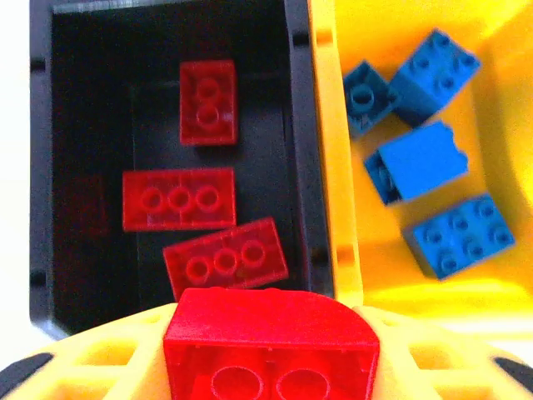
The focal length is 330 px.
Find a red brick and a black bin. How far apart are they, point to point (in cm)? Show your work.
Red brick: at (271, 346), depth ≈ 6.7 cm
Black bin: at (296, 167), depth ≈ 13.3 cm
Gap in the image plane ≈ 4.5 cm
Depth gap = 13.3 - 6.7 = 6.6 cm
Distance = sqrt(gap in the image plane^2 + depth gap^2) = sqrt(4.5^2 + 6.6^2) = 8.0 cm
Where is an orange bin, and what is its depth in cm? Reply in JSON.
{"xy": [333, 192], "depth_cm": 12.8}
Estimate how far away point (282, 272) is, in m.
0.179
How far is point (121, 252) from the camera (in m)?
0.183
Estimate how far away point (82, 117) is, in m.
0.157
